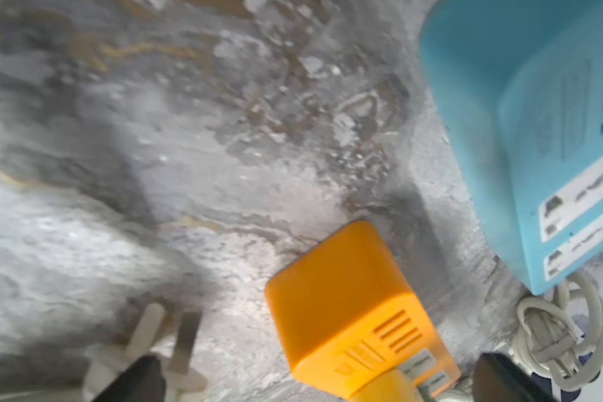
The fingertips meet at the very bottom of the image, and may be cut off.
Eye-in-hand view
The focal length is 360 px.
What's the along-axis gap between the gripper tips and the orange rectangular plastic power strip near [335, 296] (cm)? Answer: 3 cm
